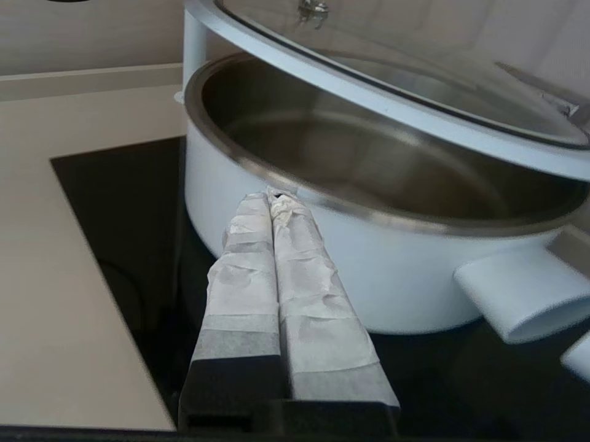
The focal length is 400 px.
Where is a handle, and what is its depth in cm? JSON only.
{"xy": [534, 296], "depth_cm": 21.5}
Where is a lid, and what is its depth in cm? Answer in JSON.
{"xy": [442, 91], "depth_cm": 39.5}
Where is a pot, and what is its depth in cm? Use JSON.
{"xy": [281, 142], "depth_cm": 47.1}
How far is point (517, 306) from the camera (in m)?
0.214
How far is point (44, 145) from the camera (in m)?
0.445
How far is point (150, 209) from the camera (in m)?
0.378
